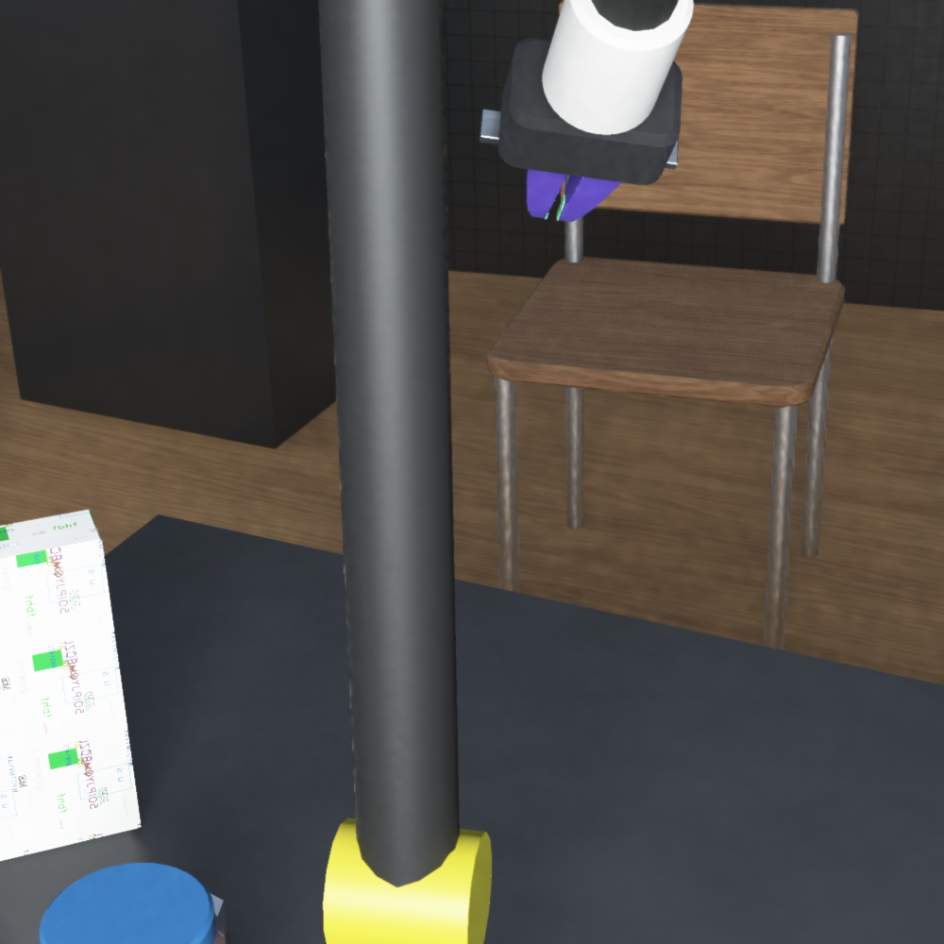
camera distance: pixel (27,805) less than pixel (122,598)? Return a boolean.
true
Give me the range from the camera to pixel (924,457). Give it in feet. Just the number.
10.4
Depth check: is pixel (939,166) in front of pixel (900,657) from the camera's point of view? Return a boolean.
false
Along the viewing direction, how far away is pixel (58,781)? Give it in feet. Just the number.
3.4
